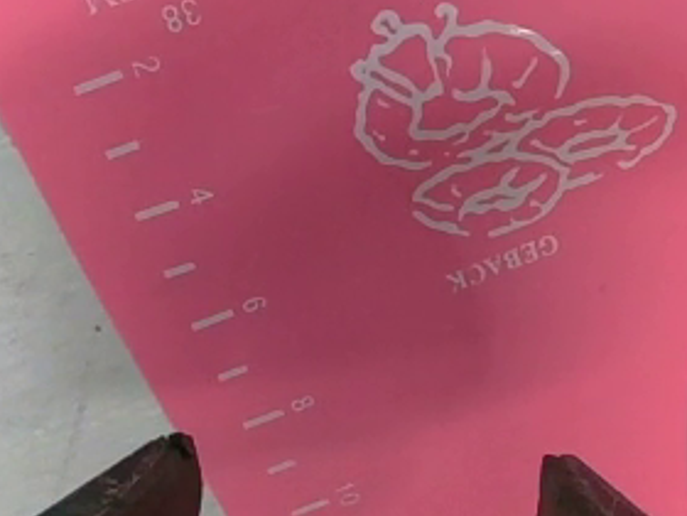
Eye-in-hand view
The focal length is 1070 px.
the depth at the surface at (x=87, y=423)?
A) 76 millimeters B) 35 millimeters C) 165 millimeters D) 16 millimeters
C
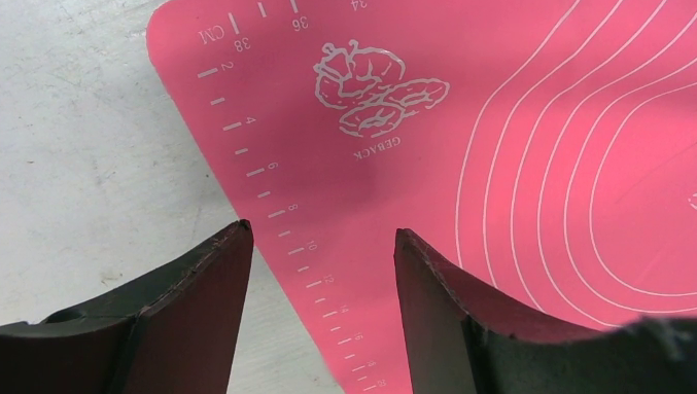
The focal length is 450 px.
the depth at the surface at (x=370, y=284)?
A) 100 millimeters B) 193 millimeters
B
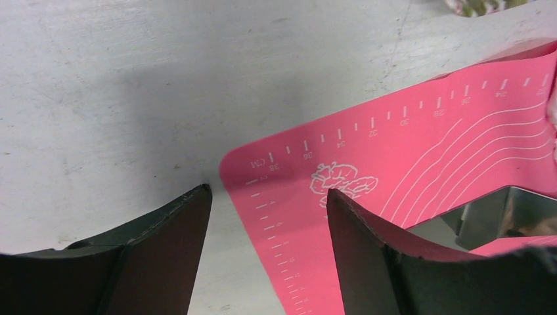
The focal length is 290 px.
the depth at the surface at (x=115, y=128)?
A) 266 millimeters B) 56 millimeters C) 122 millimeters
C
